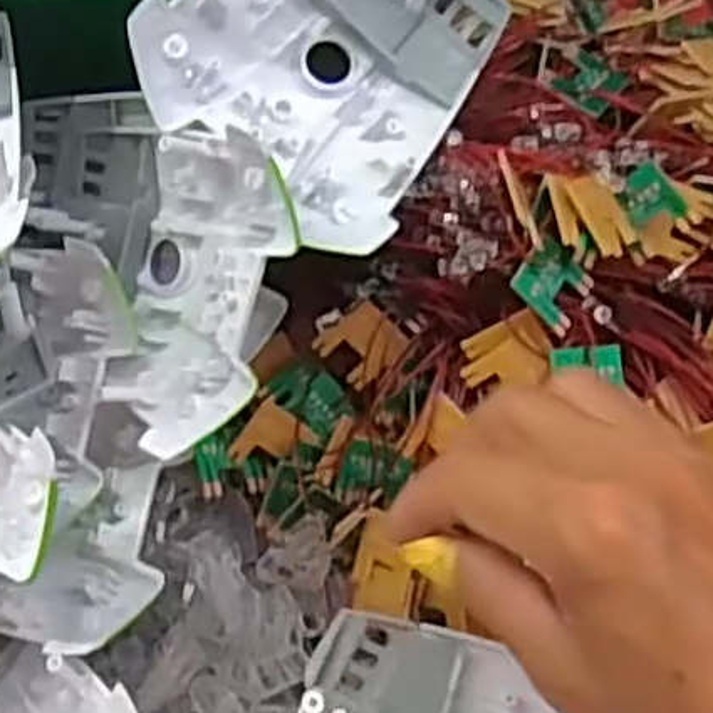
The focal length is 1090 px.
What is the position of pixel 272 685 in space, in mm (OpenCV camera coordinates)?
(-28, 108, 364)

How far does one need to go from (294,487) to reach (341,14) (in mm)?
163

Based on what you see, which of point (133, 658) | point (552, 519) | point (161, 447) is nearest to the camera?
point (552, 519)

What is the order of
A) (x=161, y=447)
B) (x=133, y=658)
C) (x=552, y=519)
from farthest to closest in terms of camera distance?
1. (x=133, y=658)
2. (x=161, y=447)
3. (x=552, y=519)

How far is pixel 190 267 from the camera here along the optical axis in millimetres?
357

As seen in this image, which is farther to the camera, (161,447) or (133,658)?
(133,658)

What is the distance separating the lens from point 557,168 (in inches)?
14.26

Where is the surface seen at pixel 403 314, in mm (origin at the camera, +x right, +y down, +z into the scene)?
(16, -15, 382)

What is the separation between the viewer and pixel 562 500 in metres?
0.261

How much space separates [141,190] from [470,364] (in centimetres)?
12.4

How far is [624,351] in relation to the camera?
0.373 metres

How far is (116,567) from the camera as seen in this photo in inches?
13.97

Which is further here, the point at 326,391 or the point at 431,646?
the point at 326,391

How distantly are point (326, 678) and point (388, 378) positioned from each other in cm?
10.0

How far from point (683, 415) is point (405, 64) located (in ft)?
0.485

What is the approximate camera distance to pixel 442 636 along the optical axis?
1.165 feet

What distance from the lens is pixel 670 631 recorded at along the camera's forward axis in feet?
0.825

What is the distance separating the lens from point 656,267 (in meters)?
0.371

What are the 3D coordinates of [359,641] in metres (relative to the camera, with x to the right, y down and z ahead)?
(0.001, 0.090, 0.353)

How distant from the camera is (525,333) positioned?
0.364 m

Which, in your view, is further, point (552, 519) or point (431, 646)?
point (431, 646)

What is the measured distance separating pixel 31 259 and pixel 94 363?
42mm

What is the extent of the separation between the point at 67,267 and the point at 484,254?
0.457 feet
